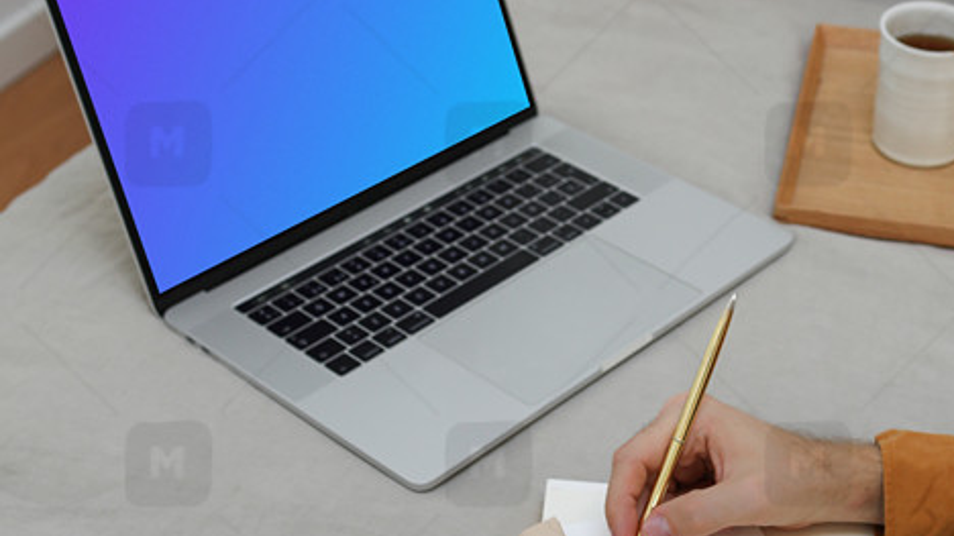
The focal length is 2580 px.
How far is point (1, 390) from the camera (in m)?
1.548
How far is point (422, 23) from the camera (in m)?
1.750
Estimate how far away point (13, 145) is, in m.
2.633
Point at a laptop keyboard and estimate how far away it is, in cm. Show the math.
Position in the image: (437, 259)
Edges: (280, 337), (602, 180)
Apparent size = √((602 − 280)² + (337 − 180)²) = 358 px
True size ≈ 23.3 cm
Depth = focal length × true size ÷ apparent size = 2580 × 23.3 ÷ 358 = 167.9 cm
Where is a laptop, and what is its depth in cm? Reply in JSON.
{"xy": [369, 164], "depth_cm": 172.0}
